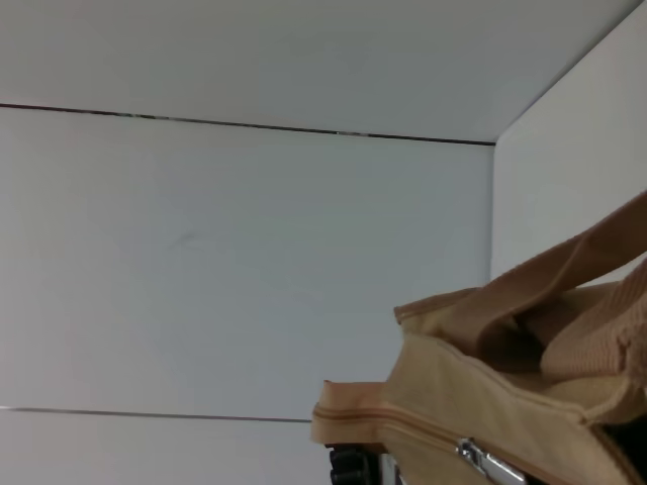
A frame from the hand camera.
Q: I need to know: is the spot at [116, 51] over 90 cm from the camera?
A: no
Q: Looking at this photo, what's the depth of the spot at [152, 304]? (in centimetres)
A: 80.8
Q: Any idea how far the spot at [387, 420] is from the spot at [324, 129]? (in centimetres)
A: 61.3
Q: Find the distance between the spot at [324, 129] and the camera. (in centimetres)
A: 85.5
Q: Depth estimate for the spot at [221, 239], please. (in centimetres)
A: 82.7
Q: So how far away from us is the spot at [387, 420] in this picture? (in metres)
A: 0.294
